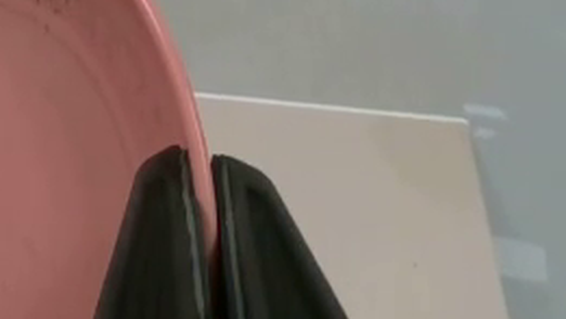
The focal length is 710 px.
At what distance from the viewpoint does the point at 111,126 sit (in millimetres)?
142

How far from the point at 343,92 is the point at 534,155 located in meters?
0.190

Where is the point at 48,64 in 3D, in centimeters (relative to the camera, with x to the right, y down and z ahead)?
(-5.1, -2.1, 15.1)

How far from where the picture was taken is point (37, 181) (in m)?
0.152

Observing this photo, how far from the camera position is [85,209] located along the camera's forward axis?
0.480 ft

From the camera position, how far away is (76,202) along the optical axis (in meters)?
0.147

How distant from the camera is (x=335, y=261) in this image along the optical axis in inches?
23.10

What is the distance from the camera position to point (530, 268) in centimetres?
80.3

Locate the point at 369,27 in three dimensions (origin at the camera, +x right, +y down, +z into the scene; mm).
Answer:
(74, -120, 676)

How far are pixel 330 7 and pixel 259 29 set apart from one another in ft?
0.225

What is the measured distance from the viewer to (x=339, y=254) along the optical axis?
1.953ft

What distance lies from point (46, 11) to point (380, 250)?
489mm

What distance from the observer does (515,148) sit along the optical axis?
72.9 cm

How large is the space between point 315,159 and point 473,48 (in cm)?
16.9

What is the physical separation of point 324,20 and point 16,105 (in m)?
0.543

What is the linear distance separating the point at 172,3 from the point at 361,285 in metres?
0.317

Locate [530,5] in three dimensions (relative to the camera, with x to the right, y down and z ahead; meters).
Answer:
(0.203, -0.129, 0.654)

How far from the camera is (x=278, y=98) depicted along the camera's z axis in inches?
28.63
